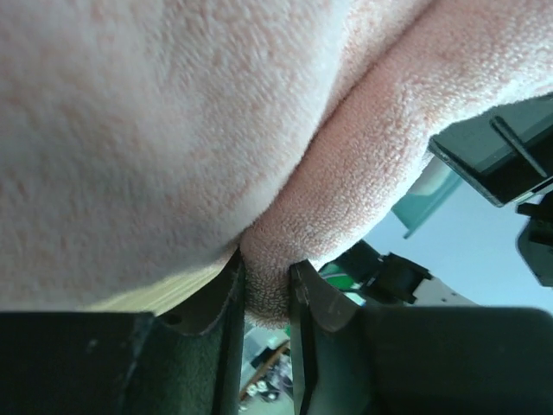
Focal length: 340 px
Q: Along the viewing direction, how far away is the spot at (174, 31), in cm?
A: Estimated at 8.0 centimetres.
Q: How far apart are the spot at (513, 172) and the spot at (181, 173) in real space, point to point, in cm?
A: approx 16.2 centimetres
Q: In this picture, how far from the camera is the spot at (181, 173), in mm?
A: Depth: 105 millimetres.
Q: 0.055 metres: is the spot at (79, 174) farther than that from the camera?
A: Yes
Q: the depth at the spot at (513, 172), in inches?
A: About 6.6 inches.
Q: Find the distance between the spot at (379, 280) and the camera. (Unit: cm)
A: Somewhere near 50.2 centimetres.
